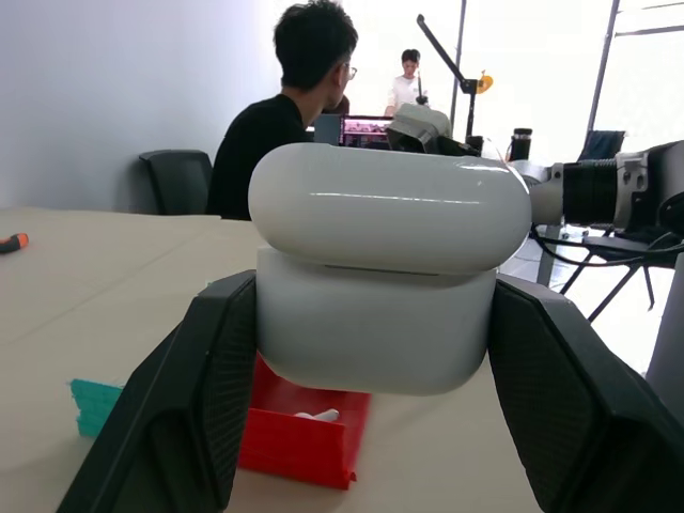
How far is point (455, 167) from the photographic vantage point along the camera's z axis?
82mm

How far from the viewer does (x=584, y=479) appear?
6.2cm

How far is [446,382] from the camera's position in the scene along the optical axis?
8.7cm

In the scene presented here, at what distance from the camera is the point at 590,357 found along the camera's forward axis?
0.063 metres

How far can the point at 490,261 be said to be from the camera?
0.263 ft

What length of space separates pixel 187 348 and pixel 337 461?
151mm

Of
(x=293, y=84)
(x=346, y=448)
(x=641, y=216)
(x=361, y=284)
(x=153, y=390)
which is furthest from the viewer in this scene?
(x=293, y=84)

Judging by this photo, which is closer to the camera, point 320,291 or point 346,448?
point 320,291

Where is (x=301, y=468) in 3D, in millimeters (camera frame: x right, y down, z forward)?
(-18, 99, 197)

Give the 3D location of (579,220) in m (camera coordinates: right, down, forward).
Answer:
(0.206, -0.032, 0.361)

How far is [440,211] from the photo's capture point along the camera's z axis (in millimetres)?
77

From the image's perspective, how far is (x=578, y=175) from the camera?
0.357 meters

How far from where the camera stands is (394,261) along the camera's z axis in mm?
81

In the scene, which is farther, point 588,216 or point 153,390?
point 588,216

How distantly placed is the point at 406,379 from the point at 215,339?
41 mm

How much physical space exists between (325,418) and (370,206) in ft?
0.599

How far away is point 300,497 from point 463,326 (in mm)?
146

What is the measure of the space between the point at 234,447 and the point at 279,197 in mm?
45

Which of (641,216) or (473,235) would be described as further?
(641,216)

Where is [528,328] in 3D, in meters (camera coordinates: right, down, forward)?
(0.034, 0.013, 0.076)

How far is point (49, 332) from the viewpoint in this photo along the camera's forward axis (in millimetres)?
335

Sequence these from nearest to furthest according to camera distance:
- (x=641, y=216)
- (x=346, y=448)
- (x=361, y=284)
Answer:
(x=361, y=284) < (x=346, y=448) < (x=641, y=216)

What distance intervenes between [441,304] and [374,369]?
1.9cm
